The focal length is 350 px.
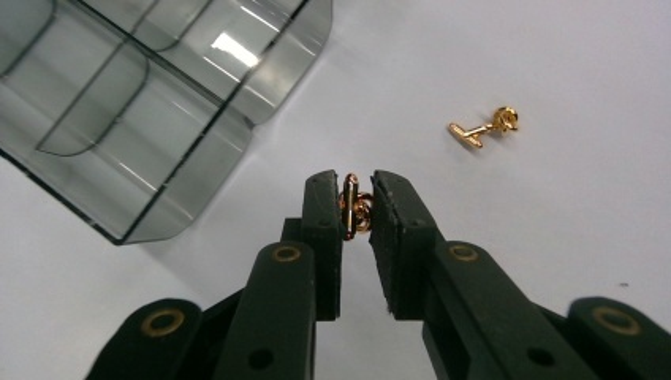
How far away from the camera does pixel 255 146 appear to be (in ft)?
0.527

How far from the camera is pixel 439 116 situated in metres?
0.160

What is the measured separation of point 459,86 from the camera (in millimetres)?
162

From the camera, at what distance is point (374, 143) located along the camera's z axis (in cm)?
16.0

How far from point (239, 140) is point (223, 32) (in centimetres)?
6.1

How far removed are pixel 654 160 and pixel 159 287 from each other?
231mm

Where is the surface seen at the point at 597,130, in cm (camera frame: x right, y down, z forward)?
(12.1, -2.7, 15.7)

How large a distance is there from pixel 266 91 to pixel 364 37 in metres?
0.061

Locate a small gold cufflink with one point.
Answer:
(353,211)

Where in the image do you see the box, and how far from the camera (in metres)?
[149, 102], 0.161 metres

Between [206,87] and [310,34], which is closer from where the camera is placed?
[310,34]

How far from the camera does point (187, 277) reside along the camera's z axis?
15.4cm

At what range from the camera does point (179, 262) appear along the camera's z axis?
0.155 meters

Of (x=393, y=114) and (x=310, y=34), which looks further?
(x=393, y=114)

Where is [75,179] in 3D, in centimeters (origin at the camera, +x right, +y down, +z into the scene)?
(-12.2, -0.5, 16.0)

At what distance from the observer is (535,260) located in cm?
15.1

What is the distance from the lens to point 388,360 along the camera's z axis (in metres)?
0.148

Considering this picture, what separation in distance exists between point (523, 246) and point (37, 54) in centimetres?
24.6
